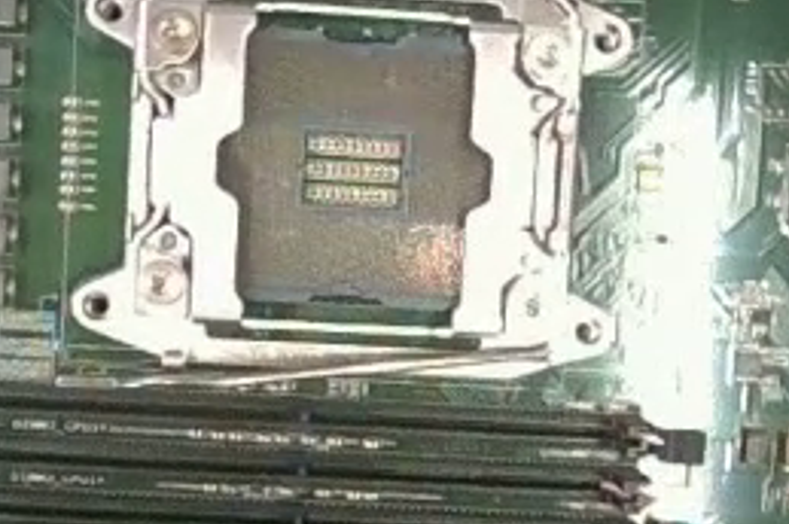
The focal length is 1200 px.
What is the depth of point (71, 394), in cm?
22.7
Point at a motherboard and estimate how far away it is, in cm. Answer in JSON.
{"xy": [178, 181], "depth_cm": 22.0}
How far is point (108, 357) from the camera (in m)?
0.229
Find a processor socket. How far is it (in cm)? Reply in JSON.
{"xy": [354, 135], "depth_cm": 22.6}
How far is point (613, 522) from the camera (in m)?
0.228
